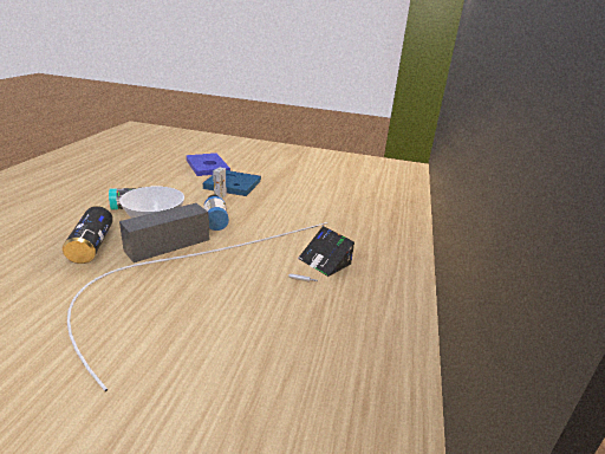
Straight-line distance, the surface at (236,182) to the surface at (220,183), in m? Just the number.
0.08

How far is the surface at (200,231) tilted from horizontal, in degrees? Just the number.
90

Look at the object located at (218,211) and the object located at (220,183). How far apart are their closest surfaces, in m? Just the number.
0.05

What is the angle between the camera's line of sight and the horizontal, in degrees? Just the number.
28

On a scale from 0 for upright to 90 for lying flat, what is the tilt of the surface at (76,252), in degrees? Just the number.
0

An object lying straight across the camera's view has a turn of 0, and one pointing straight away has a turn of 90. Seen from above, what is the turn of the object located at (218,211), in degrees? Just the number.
76

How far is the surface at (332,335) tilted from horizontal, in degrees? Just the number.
0

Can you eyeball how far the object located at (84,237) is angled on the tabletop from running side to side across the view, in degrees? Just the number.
82

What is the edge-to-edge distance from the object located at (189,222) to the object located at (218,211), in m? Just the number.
0.01

